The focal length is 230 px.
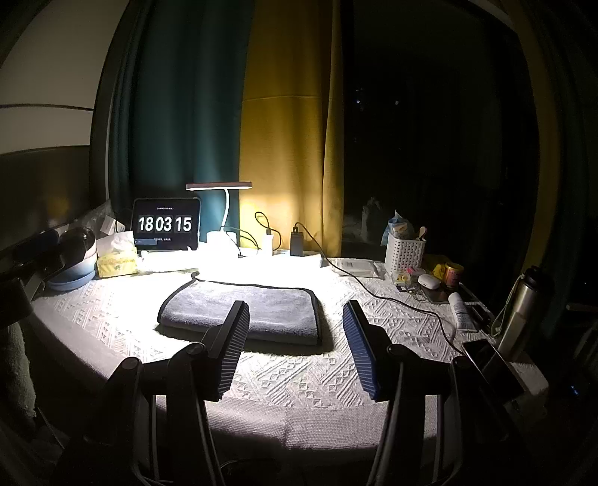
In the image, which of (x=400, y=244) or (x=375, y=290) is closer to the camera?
(x=375, y=290)

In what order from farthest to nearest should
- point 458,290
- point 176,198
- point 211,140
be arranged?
point 176,198 > point 211,140 > point 458,290

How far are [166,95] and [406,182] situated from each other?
872 mm

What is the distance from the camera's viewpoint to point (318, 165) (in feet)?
2.06

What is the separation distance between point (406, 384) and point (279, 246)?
2.260 ft

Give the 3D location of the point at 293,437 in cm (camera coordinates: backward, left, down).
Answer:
(-19.6, 0.3, 22.2)

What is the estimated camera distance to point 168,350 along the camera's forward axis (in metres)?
0.31

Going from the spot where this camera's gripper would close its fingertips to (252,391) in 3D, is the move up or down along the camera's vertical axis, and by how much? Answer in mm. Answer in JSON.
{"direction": "down", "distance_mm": 163}

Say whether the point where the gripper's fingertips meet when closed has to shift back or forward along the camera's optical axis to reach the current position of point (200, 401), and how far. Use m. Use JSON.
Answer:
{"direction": "back", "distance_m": 0.075}

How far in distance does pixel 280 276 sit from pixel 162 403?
44.2 centimetres

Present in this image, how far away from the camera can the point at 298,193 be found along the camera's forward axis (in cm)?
67.3

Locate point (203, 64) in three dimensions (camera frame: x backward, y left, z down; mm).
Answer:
(-537, 303, -587)

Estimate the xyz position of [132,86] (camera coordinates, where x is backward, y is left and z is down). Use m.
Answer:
(-0.531, 0.598, -0.576)

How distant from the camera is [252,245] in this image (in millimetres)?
755

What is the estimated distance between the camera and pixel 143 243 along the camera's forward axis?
631mm

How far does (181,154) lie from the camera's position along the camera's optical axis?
26.88 inches

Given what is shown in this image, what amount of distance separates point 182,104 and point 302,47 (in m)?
0.44

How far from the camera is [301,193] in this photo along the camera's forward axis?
675mm

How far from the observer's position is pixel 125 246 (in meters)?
0.50

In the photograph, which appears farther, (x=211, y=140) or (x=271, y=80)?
(x=211, y=140)

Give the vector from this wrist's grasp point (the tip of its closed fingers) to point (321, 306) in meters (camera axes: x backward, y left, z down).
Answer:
(-0.353, -0.054, 0.098)

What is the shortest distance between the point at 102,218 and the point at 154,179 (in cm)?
24.5

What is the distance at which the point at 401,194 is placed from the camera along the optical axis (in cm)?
67.7

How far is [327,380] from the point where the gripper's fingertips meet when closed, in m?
0.23

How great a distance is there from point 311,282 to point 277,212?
246 millimetres

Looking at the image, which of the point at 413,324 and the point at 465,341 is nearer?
the point at 465,341

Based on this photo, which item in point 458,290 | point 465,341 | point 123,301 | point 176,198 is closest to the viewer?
point 465,341
